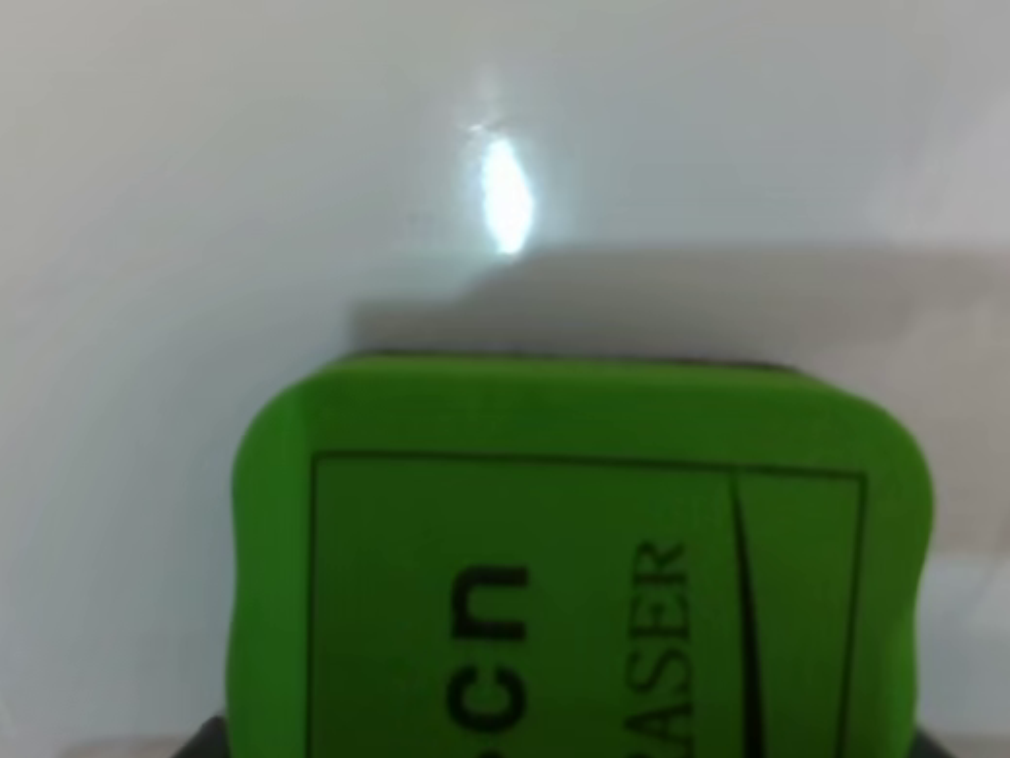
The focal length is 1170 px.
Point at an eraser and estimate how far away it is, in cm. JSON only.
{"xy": [572, 644], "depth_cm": 8.7}
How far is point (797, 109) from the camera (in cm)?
10.5
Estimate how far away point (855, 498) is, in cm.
8.6
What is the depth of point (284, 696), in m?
0.09
